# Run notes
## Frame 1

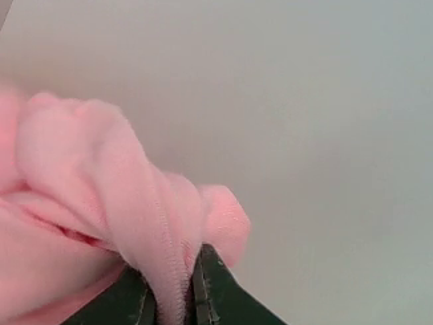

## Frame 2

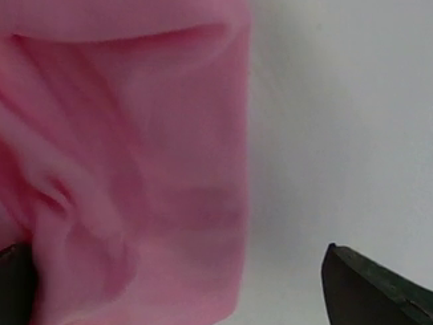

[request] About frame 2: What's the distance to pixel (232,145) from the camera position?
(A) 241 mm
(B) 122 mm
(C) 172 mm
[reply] (C) 172 mm
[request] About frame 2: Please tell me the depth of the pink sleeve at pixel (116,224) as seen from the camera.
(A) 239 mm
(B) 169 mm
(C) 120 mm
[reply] (B) 169 mm
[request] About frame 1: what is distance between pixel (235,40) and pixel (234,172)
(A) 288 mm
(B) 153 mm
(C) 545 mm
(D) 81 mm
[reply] (D) 81 mm
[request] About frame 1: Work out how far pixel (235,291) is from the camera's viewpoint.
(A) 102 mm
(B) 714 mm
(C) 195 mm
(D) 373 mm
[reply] (A) 102 mm
